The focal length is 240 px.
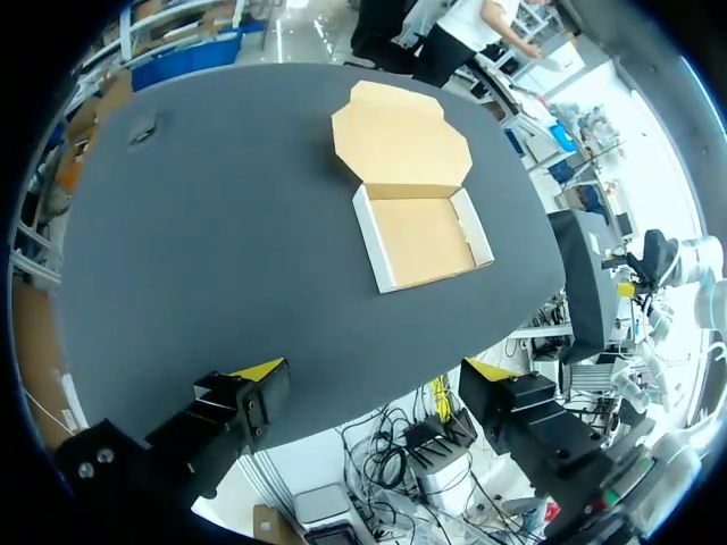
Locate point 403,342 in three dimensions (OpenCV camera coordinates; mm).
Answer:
(40, 83, 313)

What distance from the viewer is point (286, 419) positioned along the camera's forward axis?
0.233 m

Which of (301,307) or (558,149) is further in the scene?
(558,149)

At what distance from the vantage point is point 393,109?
308 mm

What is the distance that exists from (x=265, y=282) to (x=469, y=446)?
143.2 cm

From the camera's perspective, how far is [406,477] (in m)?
0.848

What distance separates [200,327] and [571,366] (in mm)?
2016

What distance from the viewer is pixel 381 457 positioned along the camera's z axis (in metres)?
0.850

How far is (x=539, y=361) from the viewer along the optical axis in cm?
131.1

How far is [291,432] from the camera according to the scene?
23.1 cm

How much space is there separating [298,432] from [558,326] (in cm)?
142.5

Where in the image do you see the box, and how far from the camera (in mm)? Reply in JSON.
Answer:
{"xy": [426, 233], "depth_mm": 369}

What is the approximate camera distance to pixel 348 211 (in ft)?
1.058

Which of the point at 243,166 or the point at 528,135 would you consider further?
the point at 528,135

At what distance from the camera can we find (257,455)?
0.724 meters

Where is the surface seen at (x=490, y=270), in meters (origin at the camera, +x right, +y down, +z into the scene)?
(0.219, -0.019, 0.414)

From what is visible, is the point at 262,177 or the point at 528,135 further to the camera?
the point at 528,135

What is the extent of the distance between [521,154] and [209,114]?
2355mm
